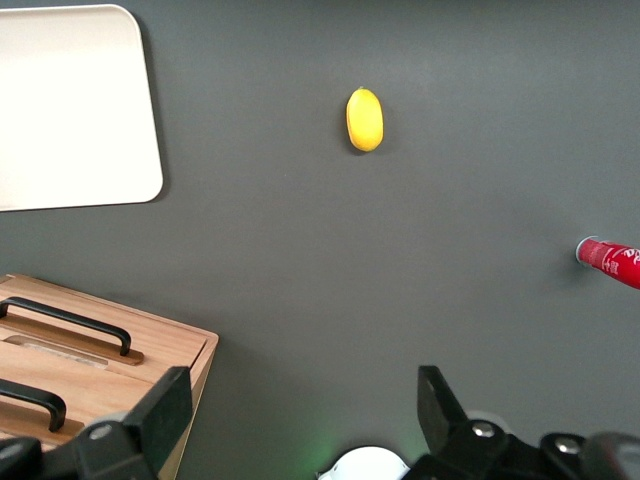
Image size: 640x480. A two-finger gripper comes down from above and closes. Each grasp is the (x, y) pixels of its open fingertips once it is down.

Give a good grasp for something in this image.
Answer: [[339, 122], [386, 120]]

